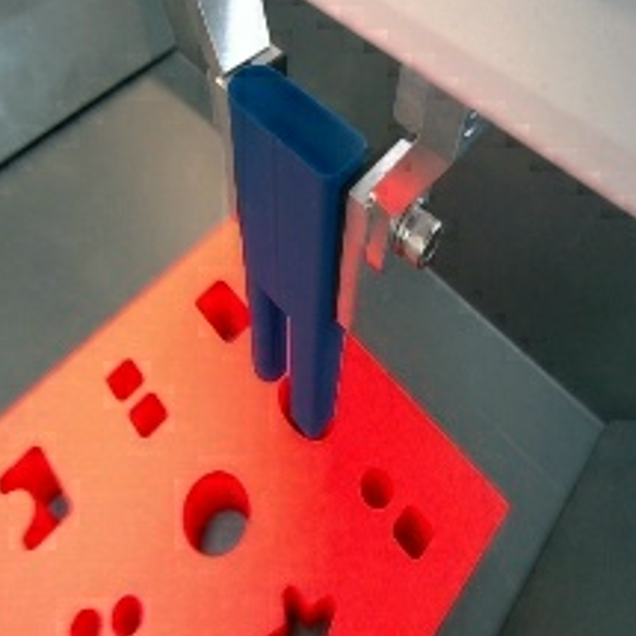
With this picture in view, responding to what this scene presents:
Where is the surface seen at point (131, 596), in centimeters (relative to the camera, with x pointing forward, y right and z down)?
(22.1, -9.3, 10.5)

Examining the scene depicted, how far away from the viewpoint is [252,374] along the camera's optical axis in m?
0.280

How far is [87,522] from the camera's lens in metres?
0.234

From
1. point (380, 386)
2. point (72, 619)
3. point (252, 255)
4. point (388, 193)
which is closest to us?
point (388, 193)

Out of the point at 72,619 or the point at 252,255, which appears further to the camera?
the point at 72,619

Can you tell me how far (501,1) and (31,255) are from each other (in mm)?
408

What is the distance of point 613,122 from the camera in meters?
0.065

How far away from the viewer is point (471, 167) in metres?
0.339

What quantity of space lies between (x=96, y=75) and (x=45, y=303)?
0.209m

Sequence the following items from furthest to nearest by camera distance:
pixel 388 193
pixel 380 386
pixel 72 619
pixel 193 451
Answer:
pixel 380 386 → pixel 193 451 → pixel 72 619 → pixel 388 193

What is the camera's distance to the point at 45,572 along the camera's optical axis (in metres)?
0.222

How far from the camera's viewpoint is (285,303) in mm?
149

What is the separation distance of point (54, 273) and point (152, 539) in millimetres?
221

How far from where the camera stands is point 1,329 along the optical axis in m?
0.341

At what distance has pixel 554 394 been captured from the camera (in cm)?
34.3

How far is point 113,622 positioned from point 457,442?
228mm

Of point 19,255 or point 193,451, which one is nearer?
point 193,451

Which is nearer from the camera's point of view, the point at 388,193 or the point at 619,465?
the point at 388,193

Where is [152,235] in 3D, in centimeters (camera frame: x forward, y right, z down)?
(39.1, -14.4, -5.4)

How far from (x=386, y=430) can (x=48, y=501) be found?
0.215 metres

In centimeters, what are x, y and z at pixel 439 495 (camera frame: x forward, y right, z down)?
(25.4, 6.6, 7.3)

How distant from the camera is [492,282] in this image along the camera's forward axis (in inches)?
13.99
